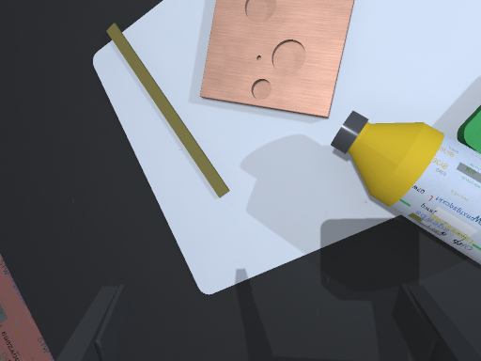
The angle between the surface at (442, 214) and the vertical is 58 degrees.
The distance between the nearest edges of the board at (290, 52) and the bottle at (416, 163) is 2 centimetres.
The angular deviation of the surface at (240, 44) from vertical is 90 degrees.
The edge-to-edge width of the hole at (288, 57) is 3 centimetres.
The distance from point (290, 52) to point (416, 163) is 14 centimetres.
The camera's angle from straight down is 18 degrees.
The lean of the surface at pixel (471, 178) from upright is 68 degrees.
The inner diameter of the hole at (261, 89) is 2 centimetres.
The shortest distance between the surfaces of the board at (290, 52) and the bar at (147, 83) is 3 centimetres.
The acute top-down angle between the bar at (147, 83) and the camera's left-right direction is 54 degrees.
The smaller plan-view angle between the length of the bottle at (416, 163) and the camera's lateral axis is 32 degrees.
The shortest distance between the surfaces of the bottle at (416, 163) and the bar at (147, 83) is 10 centimetres.
